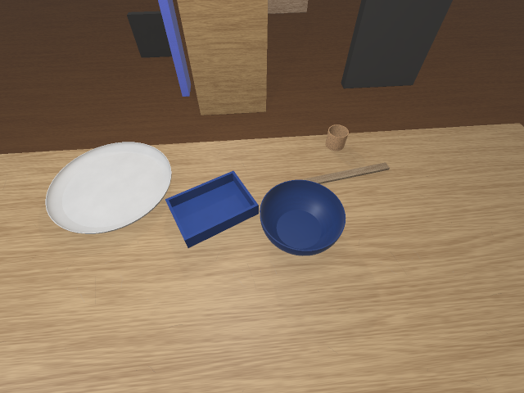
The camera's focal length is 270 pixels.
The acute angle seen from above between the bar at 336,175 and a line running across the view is 15°.
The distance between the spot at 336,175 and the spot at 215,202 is 10 in.
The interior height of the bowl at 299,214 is 2 in.
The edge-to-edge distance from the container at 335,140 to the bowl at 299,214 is 6 in.
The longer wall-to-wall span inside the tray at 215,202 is 5 in.
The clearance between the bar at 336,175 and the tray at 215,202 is 4 in.
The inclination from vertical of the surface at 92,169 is 90°.
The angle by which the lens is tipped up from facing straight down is 37°.
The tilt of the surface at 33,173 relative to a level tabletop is 0°.
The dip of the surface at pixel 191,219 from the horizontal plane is 0°.
